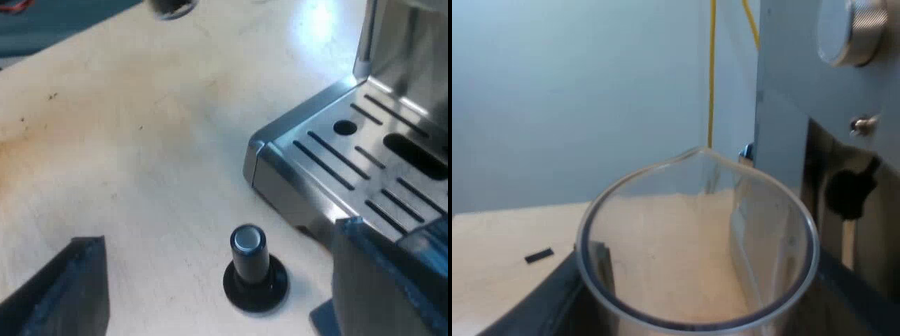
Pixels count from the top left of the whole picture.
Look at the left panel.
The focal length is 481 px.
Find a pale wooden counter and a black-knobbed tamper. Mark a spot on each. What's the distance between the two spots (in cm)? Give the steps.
Pale wooden counter: at (110, 131), depth ≈ 52.7 cm
Black-knobbed tamper: at (253, 269), depth ≈ 34.0 cm
Gap in the image plane ≈ 17.5 cm
Depth gap = 52.7 − 34.0 = 18.7 cm
Distance = √(gap in the image plane² + depth gap²) = √(17.5² + 18.7²) = 25.6 cm
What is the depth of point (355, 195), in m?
0.356
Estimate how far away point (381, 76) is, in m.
0.419
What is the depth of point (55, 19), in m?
1.295
